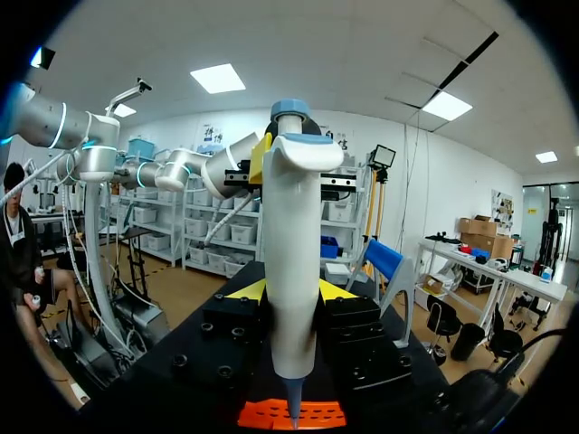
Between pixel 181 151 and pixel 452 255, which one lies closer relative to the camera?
pixel 181 151

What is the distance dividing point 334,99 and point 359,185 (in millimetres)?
1301

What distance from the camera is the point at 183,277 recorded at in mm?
2142

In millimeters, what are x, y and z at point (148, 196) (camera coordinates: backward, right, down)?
(-2567, -2463, -250)

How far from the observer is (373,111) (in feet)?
7.966

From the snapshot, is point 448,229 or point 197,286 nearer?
point 197,286

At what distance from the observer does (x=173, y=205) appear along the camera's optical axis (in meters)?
2.325

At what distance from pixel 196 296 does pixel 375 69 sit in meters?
3.157

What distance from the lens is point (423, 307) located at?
175.8 cm

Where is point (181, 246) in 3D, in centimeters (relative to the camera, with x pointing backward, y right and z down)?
(-260.1, -176.1, 55.1)

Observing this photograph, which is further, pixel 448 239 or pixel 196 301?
pixel 448 239

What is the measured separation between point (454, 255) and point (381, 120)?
7.376ft

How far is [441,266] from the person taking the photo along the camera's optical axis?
99.32 inches

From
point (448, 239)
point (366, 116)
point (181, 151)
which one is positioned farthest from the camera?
point (366, 116)

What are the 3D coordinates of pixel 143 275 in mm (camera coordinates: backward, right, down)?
(-1314, -1416, 605)

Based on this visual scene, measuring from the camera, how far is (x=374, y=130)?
2.594 m

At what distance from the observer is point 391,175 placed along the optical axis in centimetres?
258.6

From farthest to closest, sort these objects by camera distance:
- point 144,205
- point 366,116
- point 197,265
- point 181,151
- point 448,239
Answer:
point 144,205
point 366,116
point 197,265
point 448,239
point 181,151

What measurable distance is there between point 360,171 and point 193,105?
289.2 centimetres

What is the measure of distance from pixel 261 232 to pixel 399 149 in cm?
240.5

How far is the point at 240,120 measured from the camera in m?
2.800

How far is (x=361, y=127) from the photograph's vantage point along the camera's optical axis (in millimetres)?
2614

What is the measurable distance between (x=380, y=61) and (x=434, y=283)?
256.1cm
